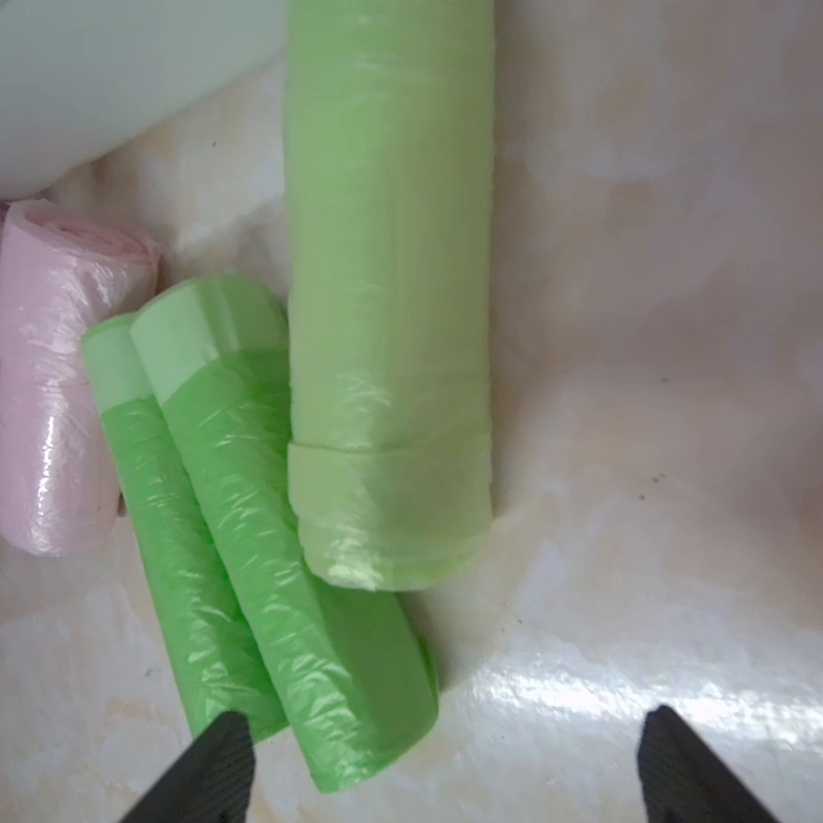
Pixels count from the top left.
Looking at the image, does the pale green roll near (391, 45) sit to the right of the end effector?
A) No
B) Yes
A
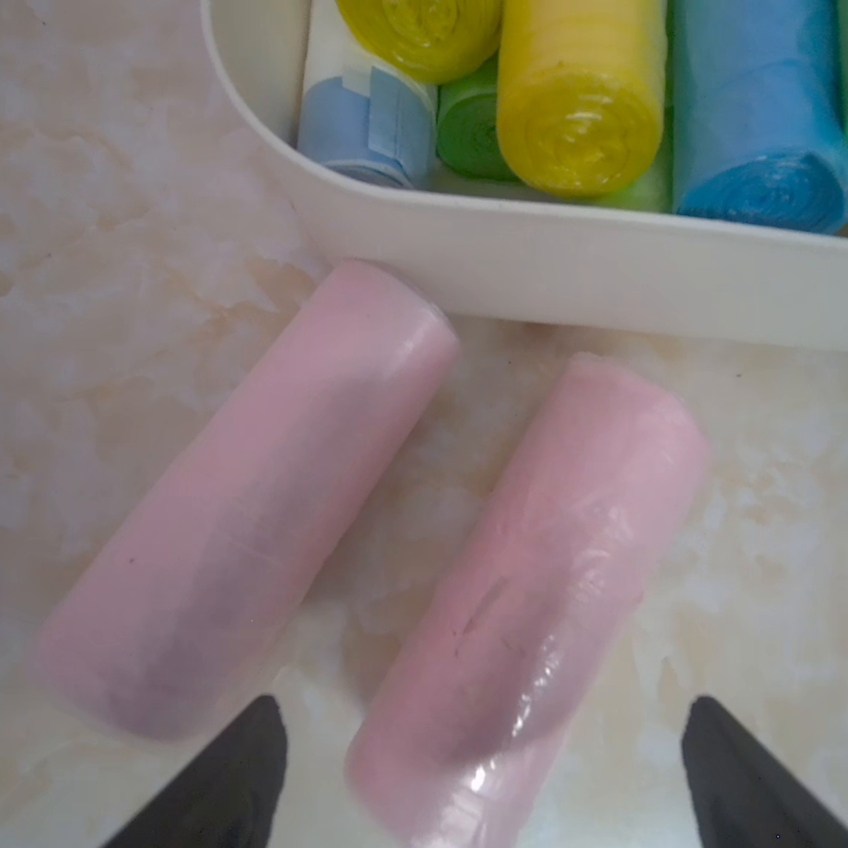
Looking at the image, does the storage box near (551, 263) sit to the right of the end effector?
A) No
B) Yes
B
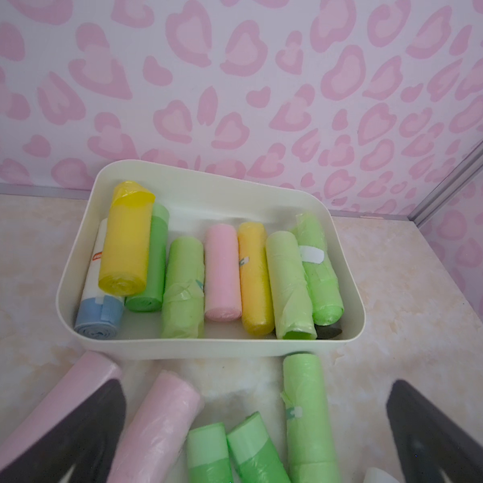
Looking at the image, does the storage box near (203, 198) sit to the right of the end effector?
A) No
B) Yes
A
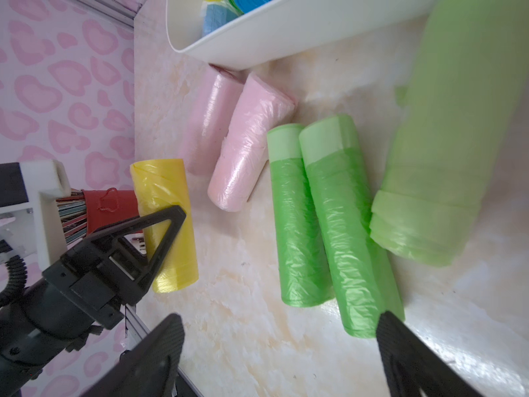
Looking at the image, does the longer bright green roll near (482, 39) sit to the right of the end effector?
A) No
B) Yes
B
